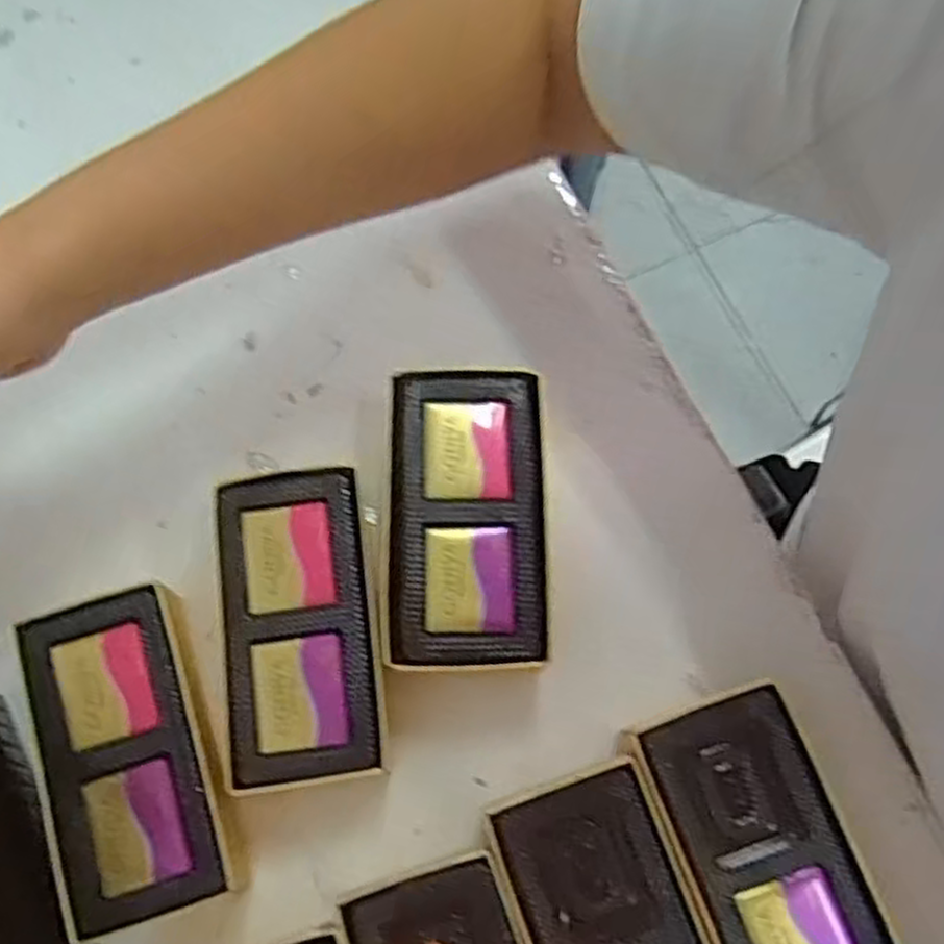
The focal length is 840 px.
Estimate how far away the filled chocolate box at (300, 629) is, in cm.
31.8
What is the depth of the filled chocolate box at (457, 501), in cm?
32.5
